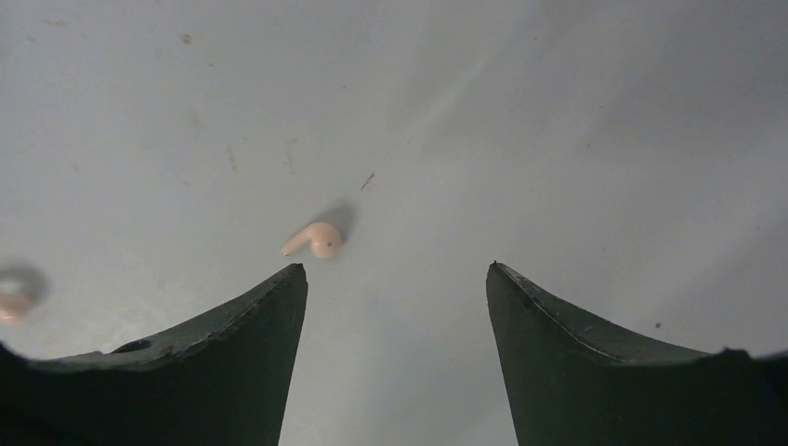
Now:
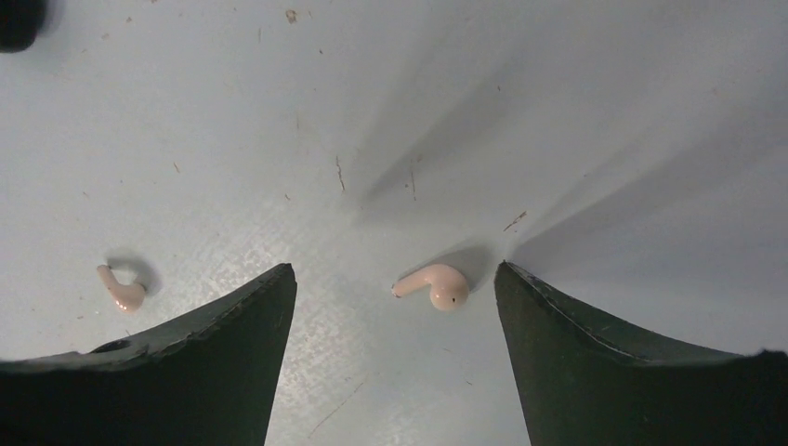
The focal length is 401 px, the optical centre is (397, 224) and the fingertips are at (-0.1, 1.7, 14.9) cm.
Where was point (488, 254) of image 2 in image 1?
[353, 209]
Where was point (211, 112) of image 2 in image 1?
[113, 116]
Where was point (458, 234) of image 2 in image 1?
[329, 197]
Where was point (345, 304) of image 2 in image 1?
[241, 272]
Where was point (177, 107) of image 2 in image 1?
[78, 113]
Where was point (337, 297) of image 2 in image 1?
[235, 267]
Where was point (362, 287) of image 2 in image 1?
[256, 253]
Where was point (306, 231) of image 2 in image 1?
[204, 212]
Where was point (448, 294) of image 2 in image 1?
[324, 240]
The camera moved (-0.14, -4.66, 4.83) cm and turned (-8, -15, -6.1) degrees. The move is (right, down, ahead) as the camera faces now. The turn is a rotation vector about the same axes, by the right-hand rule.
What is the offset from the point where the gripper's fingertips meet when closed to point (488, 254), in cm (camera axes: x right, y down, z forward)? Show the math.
Same point in image 1: (353, 209)
Lens distortion: small
With the camera's turn undone = (353, 209) rotated by (8, 15, 6.1) degrees = (464, 153)
Disparity in y = 153 − 254 = -101 px
Pixels from centre = 153 − 224 = -71 px
Depth = (focal length × move down − pixels from centre × move ahead) ÷ disparity = (401 × (-4.66) − (-71) × 4.83) ÷ (-101) = (-1868.66 − (-342.93)) ÷ (-101) = -1525.73 ÷ (-101) = 15.1 cm
Right of the camera = (x − centre x) × depth ÷ focal length = (488 − 397) × 15.1 ÷ 401 = 3.4 cm
Down from the camera = (y − centre y) × depth ÷ focal length = (254 − 224) × 15.1 ÷ 401 = 1.1 cm
From the fingertips = (right, down, depth) − fingertips = (3.4, 1.1, 15.1) − (-0.1, 1.7, 14.9) = (3.5, -0.6, 0.2) cm
Between the fingers? maybe
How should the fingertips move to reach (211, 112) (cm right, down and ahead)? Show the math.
Same point in image 1: (113, 116)
Lens distortion: small
With the camera's turn undone = (113, 116) rotated by (8, 15, 6.1) degrees = (253, 49)
Disparity in y = 49 − 112 = -63 px
Pixels from centre = 49 − 224 = -175 px
Depth = (focal length × move down − pixels from centre × move ahead) ÷ disparity = (401 × (-4.66) − (-175) × 4.83) ÷ (-63) = (-1868.66 − (-845.25)) ÷ (-63) = -1023.41 ÷ (-63) = 16.2 cm
Right of the camera = (x − centre x) × depth ÷ focal length = (211 − 397) × 16.2 ÷ 401 = -7.5 cm
Down from the camera = (y − centre y) × depth ÷ focal length = (112 − 224) × 16.2 ÷ 401 = -4.5 cm
From the fingertips = (right, down, depth) − fingertips = (-7.5, -4.5, 16.2) − (-0.1, 1.7, 14.9) = (-7.4, -6.2, 1.3) cm
Between the fingers? no
